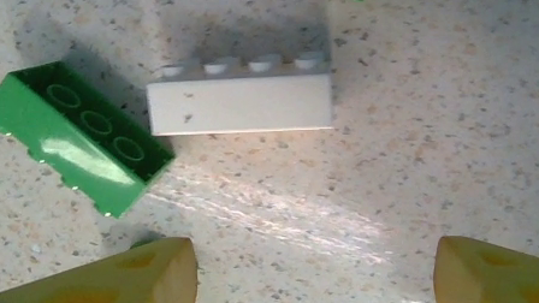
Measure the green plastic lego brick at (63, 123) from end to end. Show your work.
True size ~ 6.3 cm
Edge pixels: (6, 76), (144, 190)
Size in the image = sqrt((144 - 6)**2 + (190 - 76)**2) = 179 px
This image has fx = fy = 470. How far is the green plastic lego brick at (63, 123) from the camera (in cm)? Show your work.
Distance from the camera = focal length * true size / size in the image = 470 * 6.3 / 179 = 16.5 cm
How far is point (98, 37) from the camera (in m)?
0.19
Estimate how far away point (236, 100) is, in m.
0.16
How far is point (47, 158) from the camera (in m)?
0.17
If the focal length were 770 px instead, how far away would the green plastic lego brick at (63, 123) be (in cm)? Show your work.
Distance from the camera = focal length * true size / size in the image = 770 * 6.3 / 179 = 27.1 cm
